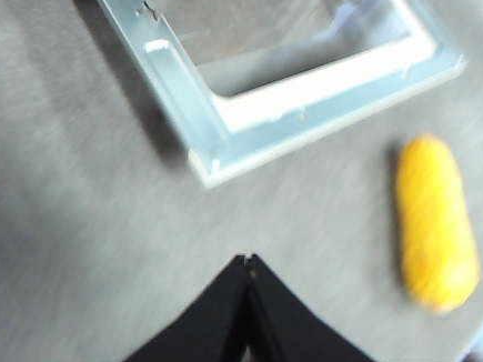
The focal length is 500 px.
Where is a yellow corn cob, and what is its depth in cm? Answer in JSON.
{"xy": [441, 263], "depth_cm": 34.1}
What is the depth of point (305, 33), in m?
0.420
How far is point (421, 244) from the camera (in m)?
0.355
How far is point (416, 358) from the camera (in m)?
0.349
